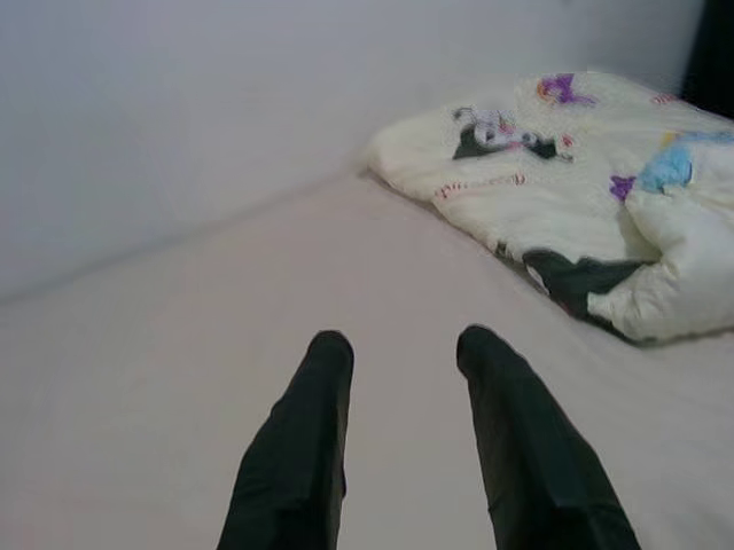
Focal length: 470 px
Input: I need to know which of the surface at [389, 242] and the surface at [279, 195] is farther from the camera. Return JSON.
Output: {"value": "surface at [279, 195]"}
Input: How far are the surface at [115, 480] and the surface at [398, 80] from each other? Measure in centimeters. Return JSON.
Output: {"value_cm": 78.0}
Input: Quick one: the surface at [115, 480] nearer the lens than the surface at [301, 198]? Return JSON.
Output: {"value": true}
Input: The surface at [525, 304] and the surface at [583, 72]: which of them is farther from the lens? Return JSON.
Output: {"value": "surface at [583, 72]"}
Input: At what distance from the camera does the surface at [398, 80] appear? Measure in centimeters. Return JSON.
Output: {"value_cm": 89.2}
